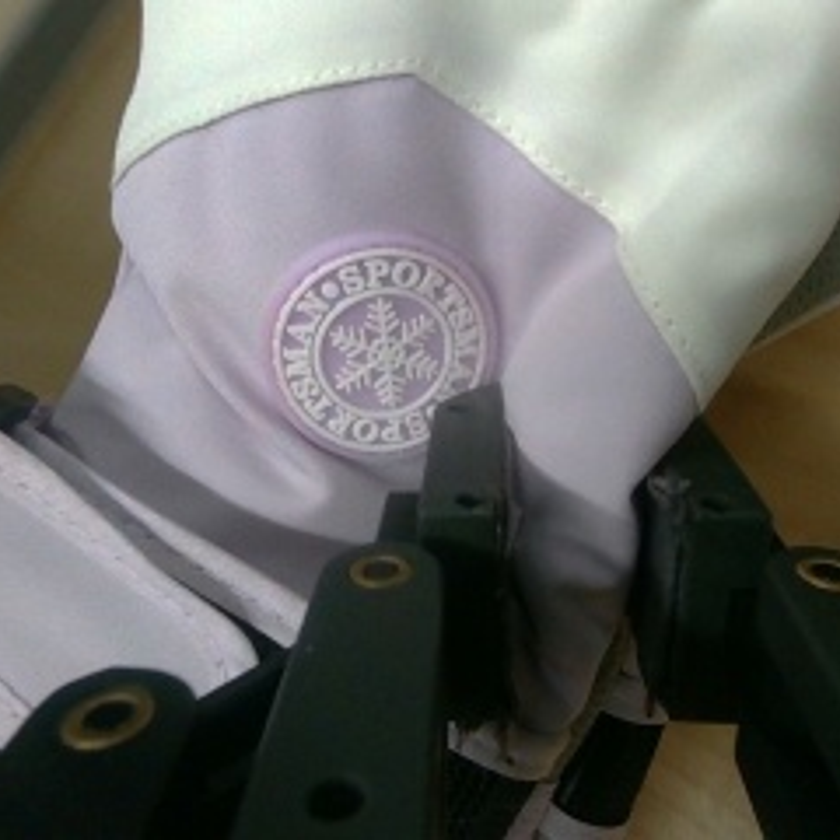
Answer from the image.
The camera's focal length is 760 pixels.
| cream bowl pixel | Not in the image. |
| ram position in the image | Can't see any ram. |
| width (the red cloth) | Can't see any red cloth. |
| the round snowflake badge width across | 2.6 cm. |
